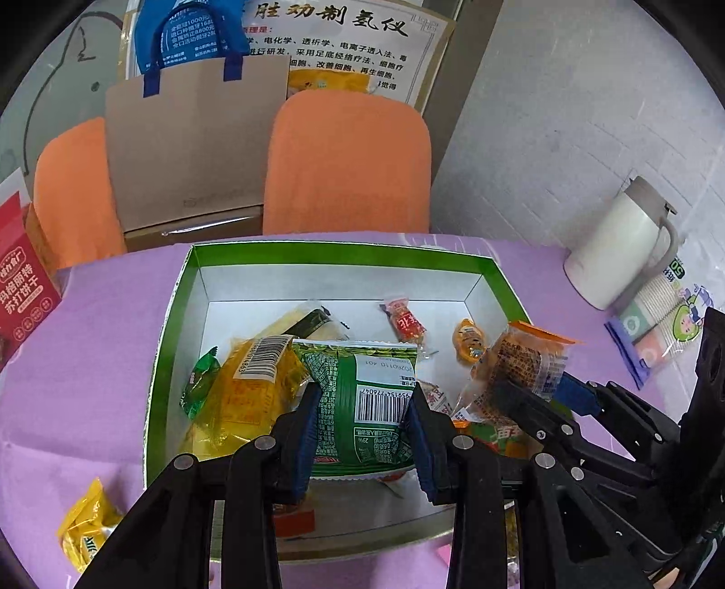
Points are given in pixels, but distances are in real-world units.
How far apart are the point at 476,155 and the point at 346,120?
1.625 ft

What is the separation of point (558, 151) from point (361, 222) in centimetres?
52.3

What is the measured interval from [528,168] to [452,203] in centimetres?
34.9

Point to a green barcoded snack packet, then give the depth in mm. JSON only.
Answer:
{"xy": [363, 376], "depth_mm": 109}

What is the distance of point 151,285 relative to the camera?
227 mm

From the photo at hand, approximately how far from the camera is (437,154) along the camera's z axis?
0.87 metres

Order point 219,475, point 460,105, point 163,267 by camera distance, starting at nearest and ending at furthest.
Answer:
point 219,475 < point 163,267 < point 460,105

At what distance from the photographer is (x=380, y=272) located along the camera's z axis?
24.8cm

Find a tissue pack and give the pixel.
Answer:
(657, 326)

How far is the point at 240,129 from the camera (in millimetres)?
447

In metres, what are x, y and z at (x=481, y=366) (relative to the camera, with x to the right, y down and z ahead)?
(0.068, 0.028, 0.150)

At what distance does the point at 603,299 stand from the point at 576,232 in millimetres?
195

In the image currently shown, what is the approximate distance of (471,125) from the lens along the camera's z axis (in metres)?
0.70

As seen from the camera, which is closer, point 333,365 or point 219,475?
point 219,475

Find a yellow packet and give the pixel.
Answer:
[86,530]

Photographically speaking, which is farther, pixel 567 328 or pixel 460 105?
pixel 460 105

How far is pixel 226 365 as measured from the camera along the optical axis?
5.81 inches

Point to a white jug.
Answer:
[621,245]

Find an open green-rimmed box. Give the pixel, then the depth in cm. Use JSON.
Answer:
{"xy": [335, 254], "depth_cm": 22.3}

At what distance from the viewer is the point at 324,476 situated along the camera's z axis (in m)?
0.10

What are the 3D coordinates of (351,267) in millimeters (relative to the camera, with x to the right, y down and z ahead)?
(-11, -43, 237)

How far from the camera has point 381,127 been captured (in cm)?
47.3
